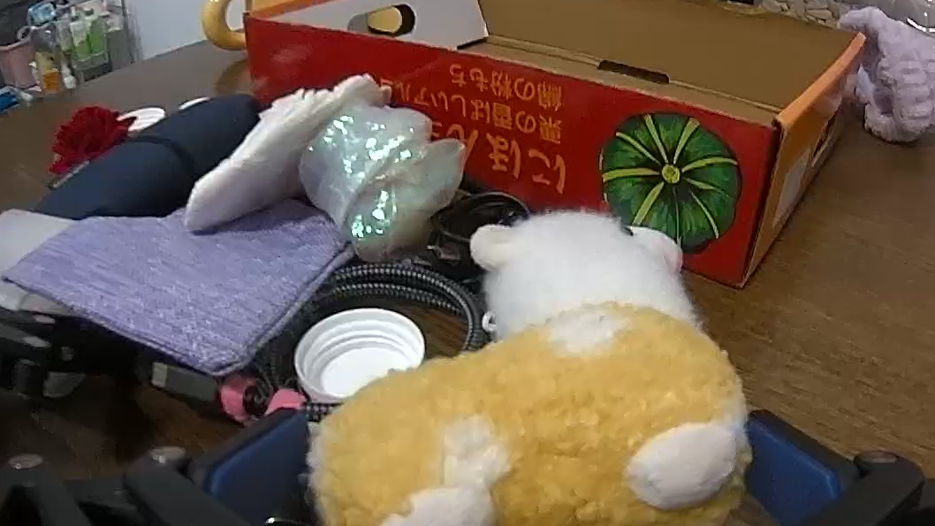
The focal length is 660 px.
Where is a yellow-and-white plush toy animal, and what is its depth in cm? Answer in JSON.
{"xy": [585, 441], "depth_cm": 12.2}
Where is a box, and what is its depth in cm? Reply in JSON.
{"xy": [679, 114], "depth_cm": 22.5}
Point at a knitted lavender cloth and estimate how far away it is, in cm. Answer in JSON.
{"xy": [207, 298], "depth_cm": 17.6}
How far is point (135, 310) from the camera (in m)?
0.162
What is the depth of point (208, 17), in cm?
49.2
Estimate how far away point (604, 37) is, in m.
0.471
